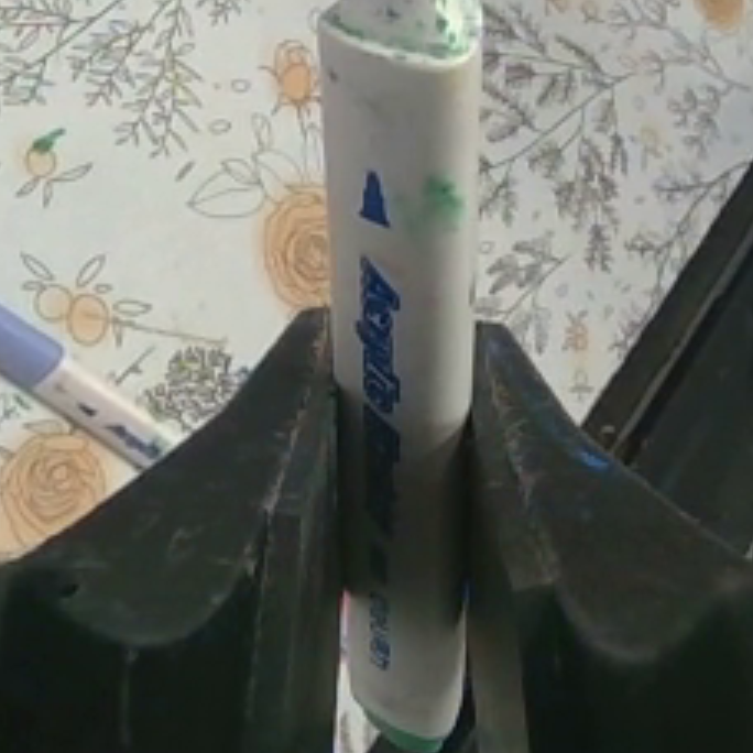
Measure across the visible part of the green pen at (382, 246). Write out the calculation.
Physical size ≈ 1.1 cm
Edges: (331, 246), (473, 246)
Apparent size = 473 − 331 = 142 px
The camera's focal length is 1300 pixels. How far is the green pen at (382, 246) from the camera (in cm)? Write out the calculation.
Depth = focal length × physical size ÷ apparent size = 1300 × 1.1 ÷ 142 = 10.1 cm
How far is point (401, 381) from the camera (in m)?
0.11
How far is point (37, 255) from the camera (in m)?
0.32
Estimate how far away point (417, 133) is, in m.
0.10
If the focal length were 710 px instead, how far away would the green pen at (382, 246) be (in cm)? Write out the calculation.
Depth = focal length × physical size ÷ apparent size = 710 × 1.1 ÷ 142 = 5.5 cm
